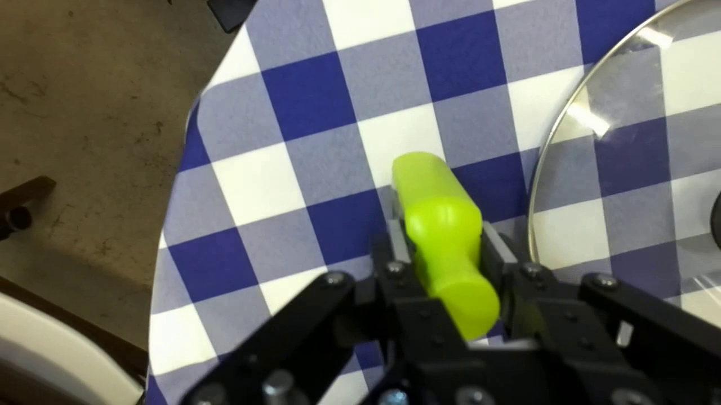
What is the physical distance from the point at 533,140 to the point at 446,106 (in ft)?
0.191

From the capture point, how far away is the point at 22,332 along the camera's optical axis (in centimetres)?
67.3

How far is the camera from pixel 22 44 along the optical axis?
1.041 m

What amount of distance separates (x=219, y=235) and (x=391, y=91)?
0.141 m

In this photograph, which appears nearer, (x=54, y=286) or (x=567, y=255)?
(x=567, y=255)

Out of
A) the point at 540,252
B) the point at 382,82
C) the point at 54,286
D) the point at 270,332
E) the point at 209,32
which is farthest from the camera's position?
the point at 54,286

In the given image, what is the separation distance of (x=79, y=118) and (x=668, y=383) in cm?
131.1

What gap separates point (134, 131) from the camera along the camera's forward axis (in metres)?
1.101

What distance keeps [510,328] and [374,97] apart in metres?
0.153

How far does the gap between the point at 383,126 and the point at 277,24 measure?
82 mm

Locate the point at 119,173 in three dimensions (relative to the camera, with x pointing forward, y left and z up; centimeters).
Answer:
(113.1, 65.9, 8.0)

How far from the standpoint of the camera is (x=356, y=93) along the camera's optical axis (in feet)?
0.791

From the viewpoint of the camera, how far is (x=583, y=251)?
0.270 meters

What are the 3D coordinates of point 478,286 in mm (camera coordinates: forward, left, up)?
(131, -37, -27)

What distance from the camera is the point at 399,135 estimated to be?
0.813ft

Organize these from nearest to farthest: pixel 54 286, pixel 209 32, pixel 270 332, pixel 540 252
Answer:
1. pixel 270 332
2. pixel 540 252
3. pixel 209 32
4. pixel 54 286

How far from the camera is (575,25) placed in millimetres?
232

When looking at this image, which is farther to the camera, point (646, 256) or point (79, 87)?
point (79, 87)

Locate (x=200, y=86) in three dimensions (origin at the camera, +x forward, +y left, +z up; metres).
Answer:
(1.073, 0.416, 0.302)

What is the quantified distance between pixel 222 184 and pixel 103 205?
1.098 m

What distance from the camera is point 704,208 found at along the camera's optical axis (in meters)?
0.265

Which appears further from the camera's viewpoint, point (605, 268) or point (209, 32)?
point (209, 32)

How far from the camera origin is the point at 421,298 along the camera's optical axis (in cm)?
10.6
